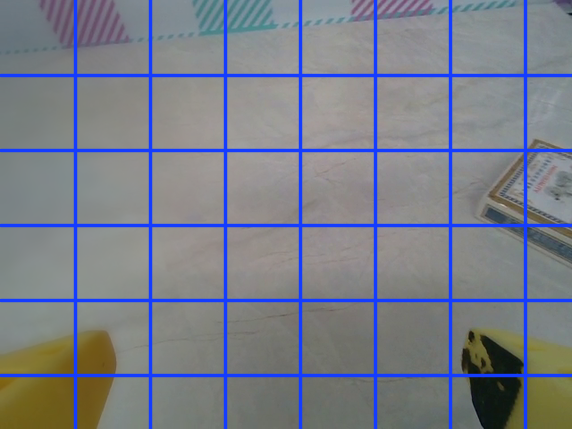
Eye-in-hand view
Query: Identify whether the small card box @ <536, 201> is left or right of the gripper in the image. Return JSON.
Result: {"value": "right"}
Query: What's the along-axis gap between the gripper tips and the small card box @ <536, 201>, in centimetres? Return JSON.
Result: {"value_cm": 9}
